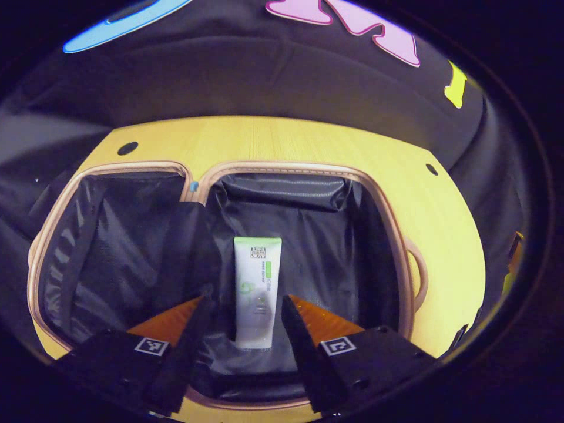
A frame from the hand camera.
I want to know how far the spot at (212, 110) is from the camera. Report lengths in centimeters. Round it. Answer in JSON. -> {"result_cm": 37}
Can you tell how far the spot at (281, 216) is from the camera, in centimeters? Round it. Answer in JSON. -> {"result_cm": 26}
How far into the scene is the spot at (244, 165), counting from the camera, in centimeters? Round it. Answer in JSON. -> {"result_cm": 21}
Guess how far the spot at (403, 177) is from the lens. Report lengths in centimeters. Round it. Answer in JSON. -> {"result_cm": 40}
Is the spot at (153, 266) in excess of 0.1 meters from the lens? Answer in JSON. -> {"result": true}
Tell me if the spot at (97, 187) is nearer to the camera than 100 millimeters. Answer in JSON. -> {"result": false}
